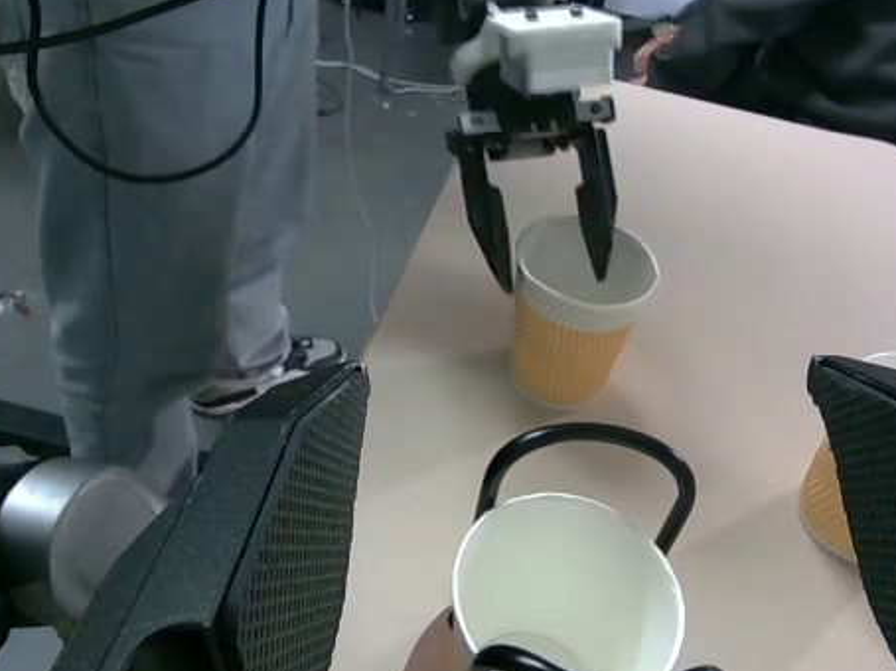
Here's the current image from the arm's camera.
| the tan-yellow ribbed paper cup at pixel (575, 318) aperture needed | 0.06 meters |
| the tan-yellow ribbed paper cup at pixel (575, 318) depth | 0.37 meters |
